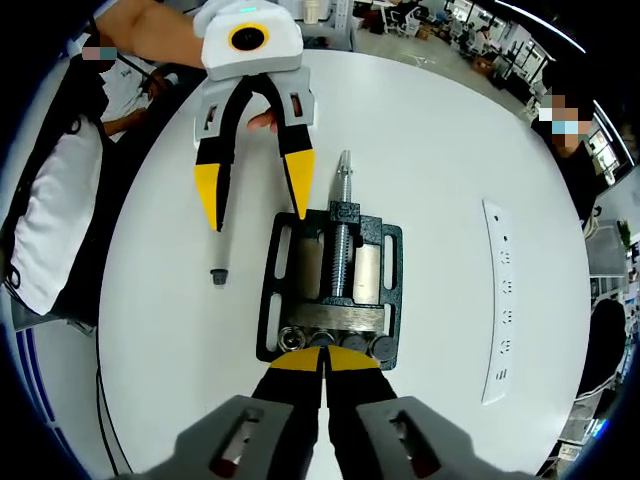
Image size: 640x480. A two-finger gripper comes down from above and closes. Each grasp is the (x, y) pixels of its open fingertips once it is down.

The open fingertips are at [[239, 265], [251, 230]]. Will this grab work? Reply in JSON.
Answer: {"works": false, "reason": "misses"}

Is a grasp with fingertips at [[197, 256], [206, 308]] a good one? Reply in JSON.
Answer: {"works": false, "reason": "misses"}

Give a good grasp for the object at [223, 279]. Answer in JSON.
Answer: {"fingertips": [[216, 294], [228, 260]]}

